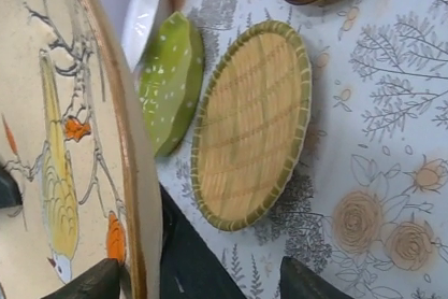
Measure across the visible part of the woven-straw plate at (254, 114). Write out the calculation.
True span: about 17.0 cm
Opposite edges: (224, 229), (278, 22)
Apparent span = sqrt((278 - 224)^2 + (229 - 22)^2) = 214 px
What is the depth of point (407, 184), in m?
0.233
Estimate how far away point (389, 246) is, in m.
0.239
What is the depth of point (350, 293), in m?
0.260
